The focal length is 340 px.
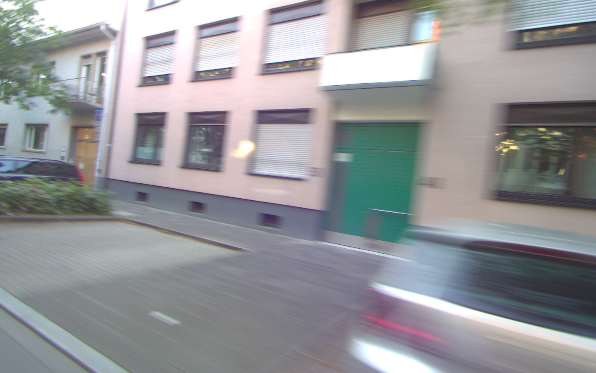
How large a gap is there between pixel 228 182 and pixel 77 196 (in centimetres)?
422

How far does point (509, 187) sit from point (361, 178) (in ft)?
11.0

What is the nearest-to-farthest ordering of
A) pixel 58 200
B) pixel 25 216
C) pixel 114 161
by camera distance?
pixel 25 216, pixel 58 200, pixel 114 161

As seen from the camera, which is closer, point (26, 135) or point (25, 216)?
point (25, 216)

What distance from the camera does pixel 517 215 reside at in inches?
264

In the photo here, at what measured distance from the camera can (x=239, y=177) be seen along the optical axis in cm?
1067

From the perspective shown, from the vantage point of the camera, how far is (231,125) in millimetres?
11019

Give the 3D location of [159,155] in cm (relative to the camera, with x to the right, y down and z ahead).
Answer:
(-546, -116, 1331)

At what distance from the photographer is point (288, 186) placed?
967 centimetres

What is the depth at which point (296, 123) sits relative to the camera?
9.87m

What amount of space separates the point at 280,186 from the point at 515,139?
5.91 meters

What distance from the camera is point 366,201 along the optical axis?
8.75m

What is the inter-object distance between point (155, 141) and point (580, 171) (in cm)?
1313

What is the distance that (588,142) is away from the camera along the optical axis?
677 centimetres

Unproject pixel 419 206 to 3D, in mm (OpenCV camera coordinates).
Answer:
(2799, 440, 7700)

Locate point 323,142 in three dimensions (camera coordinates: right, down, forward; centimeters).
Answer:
(69, -114, 918)

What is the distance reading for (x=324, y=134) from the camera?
919 cm

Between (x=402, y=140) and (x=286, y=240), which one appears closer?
(x=402, y=140)

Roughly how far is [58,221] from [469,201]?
981 cm

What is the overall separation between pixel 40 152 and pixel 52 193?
39.5 ft

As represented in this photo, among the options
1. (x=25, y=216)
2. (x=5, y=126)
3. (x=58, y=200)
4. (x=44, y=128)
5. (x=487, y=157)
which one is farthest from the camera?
(x=5, y=126)

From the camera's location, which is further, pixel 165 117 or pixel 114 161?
pixel 114 161

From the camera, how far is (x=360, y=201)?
882cm
